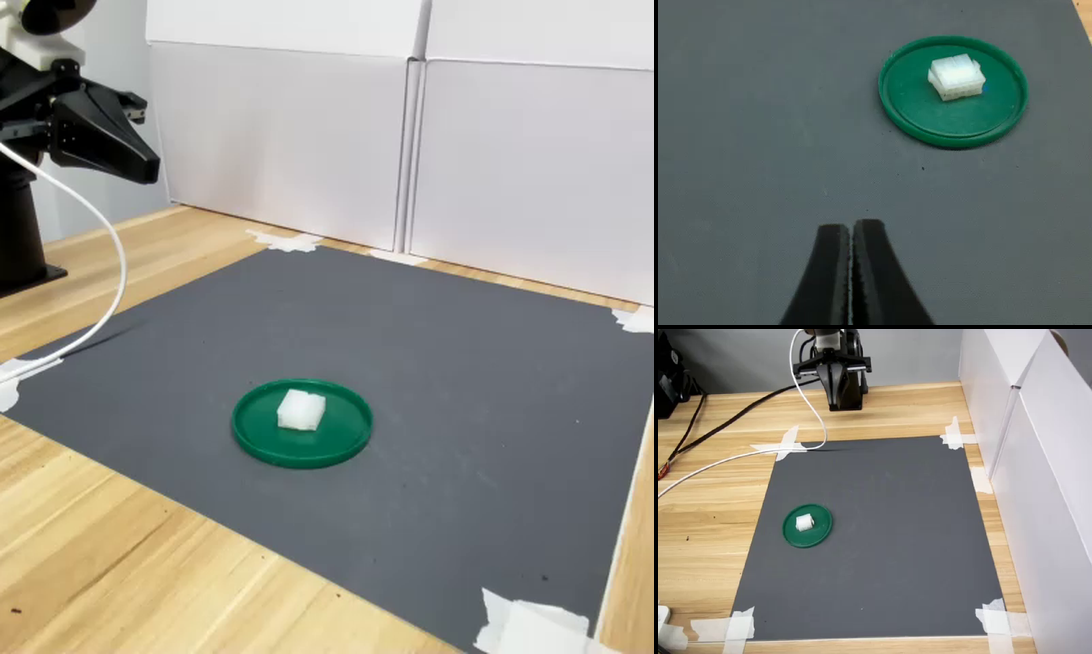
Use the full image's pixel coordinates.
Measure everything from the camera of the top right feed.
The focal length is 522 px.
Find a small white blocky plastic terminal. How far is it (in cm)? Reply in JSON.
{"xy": [957, 77], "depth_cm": 30.5}
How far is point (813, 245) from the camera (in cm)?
25.8
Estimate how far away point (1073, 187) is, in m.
0.27
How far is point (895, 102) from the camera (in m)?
0.31
